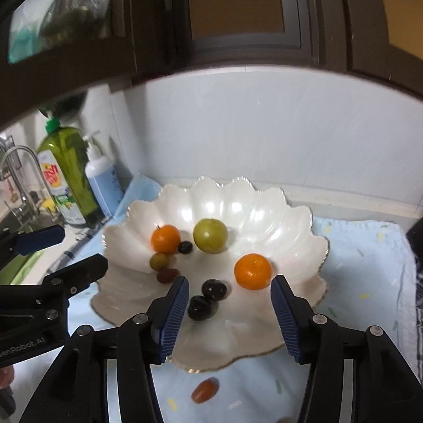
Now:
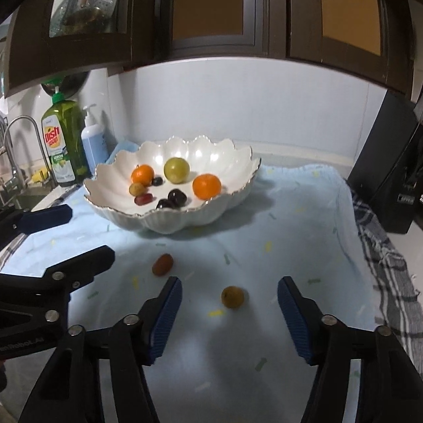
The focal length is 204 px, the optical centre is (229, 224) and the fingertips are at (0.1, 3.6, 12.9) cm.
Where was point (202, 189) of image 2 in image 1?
[249, 280]
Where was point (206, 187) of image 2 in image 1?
[254, 278]
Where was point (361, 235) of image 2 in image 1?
[418, 326]
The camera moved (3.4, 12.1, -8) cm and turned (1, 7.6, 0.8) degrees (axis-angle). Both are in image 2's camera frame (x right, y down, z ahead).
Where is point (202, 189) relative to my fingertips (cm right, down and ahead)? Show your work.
In image 1: (249, 280)
Lens distortion: small
Without the rotation = (249, 280) rotated by (-1, -7.6, -0.8) degrees = (223, 283)
Disparity in y = 283 − 189 = 94 px
Pixels from centre = 283 − 224 = 59 px
Depth = (focal length × move down − pixels from centre × move ahead) ÷ disparity = (204 × 12.1 − 59 × (-8)) ÷ 94 = (2468.4 − (-472)) ÷ 94 = 2940.4 ÷ 94 = 31.3 cm
Right of the camera = (x − centre x) × depth ÷ focal length = (202 − 229) × 31.3 ÷ 204 = -4.1 cm
Down from the camera = (y − centre y) × depth ÷ focal length = (189 − 224) × 31.3 ÷ 204 = -5.4 cm
From the fingertips = (right, down, depth) − fingertips = (-4.1, -5.4, 31.3) − (0.1, 3.6, 12.9) = (-4.2, -9.0, 18.4) cm
Between the fingers? no
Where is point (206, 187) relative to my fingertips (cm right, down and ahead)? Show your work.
In image 1: (254, 278)
Lens distortion: small
Without the rotation = (254, 278) rotated by (-1, -7.6, -0.8) degrees = (228, 281)
Disparity in y = 281 − 187 = 94 px
Pixels from centre = 281 − 224 = 57 px
Depth = (focal length × move down − pixels from centre × move ahead) ÷ disparity = (204 × 12.1 − 57 × (-8)) ÷ 94 = (2468.4 − (-456)) ÷ 94 = 2924.4 ÷ 94 = 31.1 cm
Right of the camera ≈ -3.6 cm
Down from the camera ≈ -5.9 cm
From the fingertips = (right, down, depth) − fingertips = (-3.6, -5.9, 31.1) − (0.1, 3.6, 12.9) = (-3.7, -9.5, 18.2) cm
Between the fingers? no
